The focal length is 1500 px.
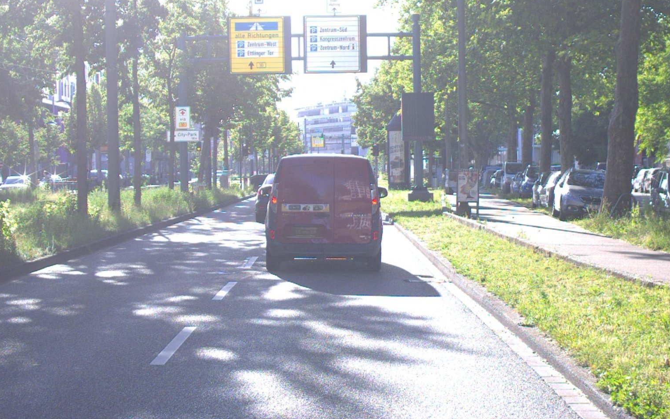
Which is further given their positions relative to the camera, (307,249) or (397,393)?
(307,249)

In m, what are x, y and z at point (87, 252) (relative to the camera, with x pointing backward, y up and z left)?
(-25.38, -0.72, 4.18)

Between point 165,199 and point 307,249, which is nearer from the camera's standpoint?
point 307,249

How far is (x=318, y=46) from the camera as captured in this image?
195 ft

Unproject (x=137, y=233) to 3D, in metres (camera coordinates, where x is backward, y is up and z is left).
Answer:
(-32.04, -0.50, 4.21)

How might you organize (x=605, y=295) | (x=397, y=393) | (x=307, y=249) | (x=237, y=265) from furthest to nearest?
1. (x=237, y=265)
2. (x=307, y=249)
3. (x=605, y=295)
4. (x=397, y=393)

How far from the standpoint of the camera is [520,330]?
566 inches

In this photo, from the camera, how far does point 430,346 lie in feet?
43.0

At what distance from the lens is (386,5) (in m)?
70.5

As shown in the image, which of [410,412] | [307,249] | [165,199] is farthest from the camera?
[165,199]

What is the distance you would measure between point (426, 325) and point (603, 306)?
5.76 ft

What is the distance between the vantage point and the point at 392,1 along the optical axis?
231 feet

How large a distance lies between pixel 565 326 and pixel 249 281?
27.6ft

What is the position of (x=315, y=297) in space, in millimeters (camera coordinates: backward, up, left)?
(-18468, -1067, 236)

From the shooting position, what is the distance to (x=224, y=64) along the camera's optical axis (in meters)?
61.8

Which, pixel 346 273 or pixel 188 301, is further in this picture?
pixel 346 273

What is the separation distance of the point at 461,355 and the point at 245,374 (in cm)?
217

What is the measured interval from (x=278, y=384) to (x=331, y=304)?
6.48m

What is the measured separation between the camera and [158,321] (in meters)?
15.1

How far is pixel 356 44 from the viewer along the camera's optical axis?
59.6m

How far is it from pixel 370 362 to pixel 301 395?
1.92 metres

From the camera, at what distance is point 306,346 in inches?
511

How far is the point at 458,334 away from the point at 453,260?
990cm
